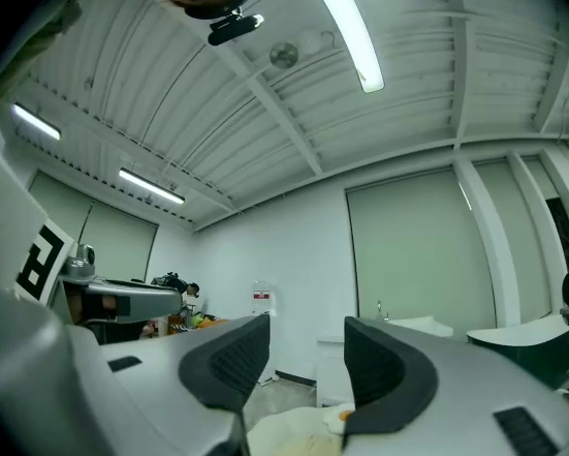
depth to point column 343, row 377 ... 0.82 m
depth to point column 343, row 304 ... 1.48 m
point column 286, row 380 or point column 225, row 251 in front ... point column 286, row 380
